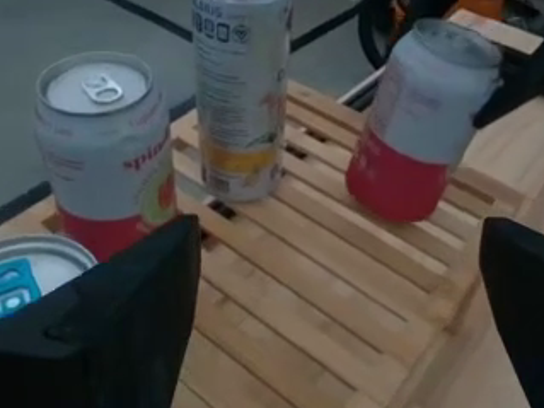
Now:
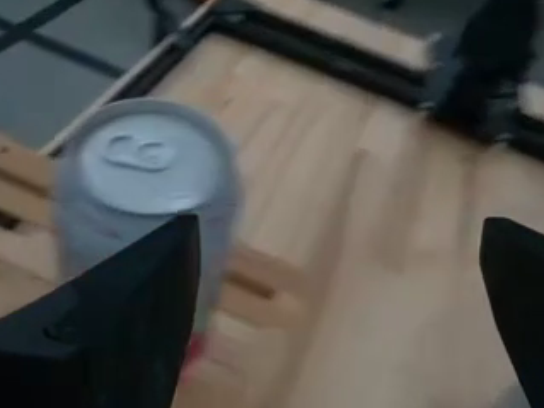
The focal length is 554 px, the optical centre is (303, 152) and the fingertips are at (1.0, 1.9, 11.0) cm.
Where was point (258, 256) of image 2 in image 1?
[483, 178]
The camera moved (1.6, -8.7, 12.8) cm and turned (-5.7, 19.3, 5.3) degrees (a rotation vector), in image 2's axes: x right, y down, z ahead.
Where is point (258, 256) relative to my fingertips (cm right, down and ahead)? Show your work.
Match in image 1: (483, 178)
Lens distortion: small
Without the rotation = (483, 178) rotated by (5.7, -19.3, -5.3) degrees = (290, 115)
Disparity in y = 115 - 256 = -141 px
Pixels from centre = 115 - 152 = -37 px
Depth = (focal length * move down - pixels from centre * move ahead) / disparity = (554 * (-8.7) - (-37) * 12.8) / (-141) = (-4819.8 - (-473.6)) / (-141) = -4346.2 / (-141) = 30.8 cm
Right of the camera = (x - centre x) * depth / focal length = (258 - 303) * 30.8 / 554 = -2.5 cm
Down from the camera = (y - centre y) * depth / focal length = (256 - 152) * 30.8 / 554 = 5.8 cm
From the fingertips = (right, down, depth) - fingertips = (-2.5, 5.8, 30.8) - (1.0, 1.9, 11.0) = (-3.5, 3.9, 19.8) cm
Between the fingers? no
